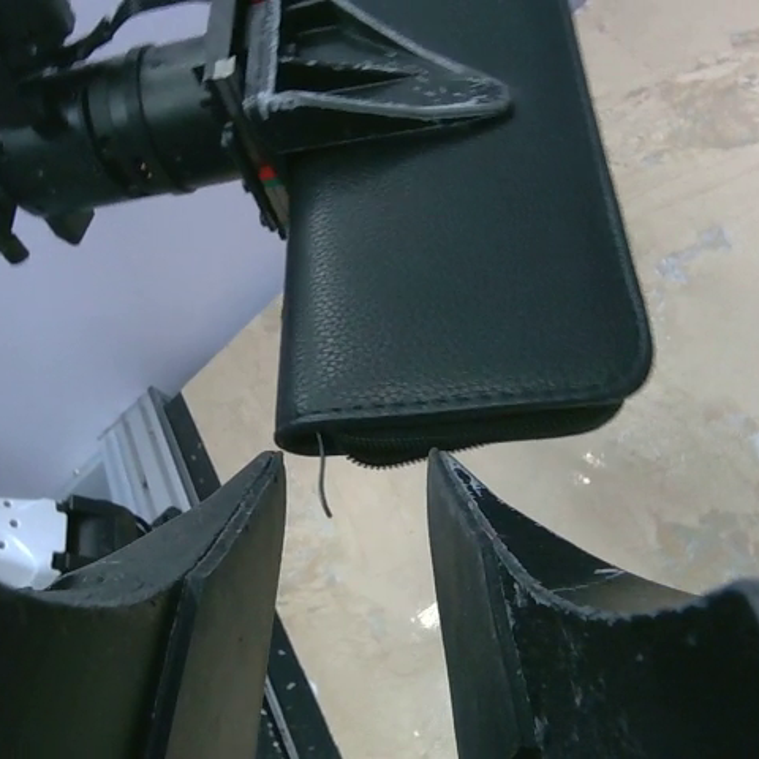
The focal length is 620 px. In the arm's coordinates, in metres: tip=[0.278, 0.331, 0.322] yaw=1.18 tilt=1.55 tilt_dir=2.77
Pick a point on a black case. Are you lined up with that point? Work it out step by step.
Black case: pixel (464, 309)
Spot straight below the gripper: (633, 699)
Offset right in the picture ~ 0.029 m, after correcting for the viewing angle (in raw pixels, the point is left of the landing spot)
Offset up in the picture ~ 0.048 m
Picture right, in the arm's axes = (cos(yaw), sin(yaw)) = (cos(1.18), sin(1.18)) = (0.381, 0.925)
Picture up, in the arm's axes = (-sin(yaw), cos(yaw)) = (-0.925, 0.381)
Move = offset right * picture right + offset up * picture up = 0.029 * (0.381, 0.925) + 0.048 * (-0.925, 0.381) = (-0.033, 0.045) m
New position = tip + move = (0.278, 0.331) + (-0.033, 0.045) = (0.245, 0.376) m
Length of the move = sqrt((-0.033)**2 + 0.045**2) = 0.056 m
Lined up (within 0.02 m)? 0.056 >= 0.02, so no
